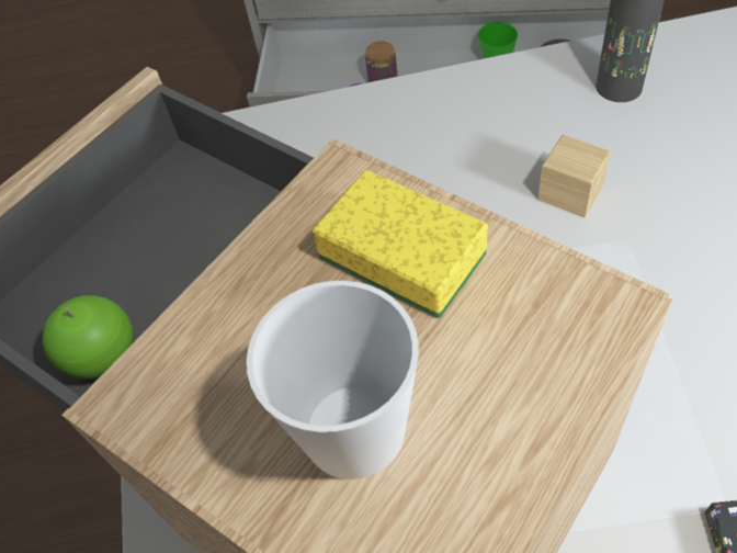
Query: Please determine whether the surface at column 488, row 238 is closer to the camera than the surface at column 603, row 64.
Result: yes
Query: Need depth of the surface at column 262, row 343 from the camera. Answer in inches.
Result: 16.5in
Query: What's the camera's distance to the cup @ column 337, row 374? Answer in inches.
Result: 19.1in
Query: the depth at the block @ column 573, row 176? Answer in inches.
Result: 33.3in
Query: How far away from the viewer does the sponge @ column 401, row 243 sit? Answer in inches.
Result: 20.6in
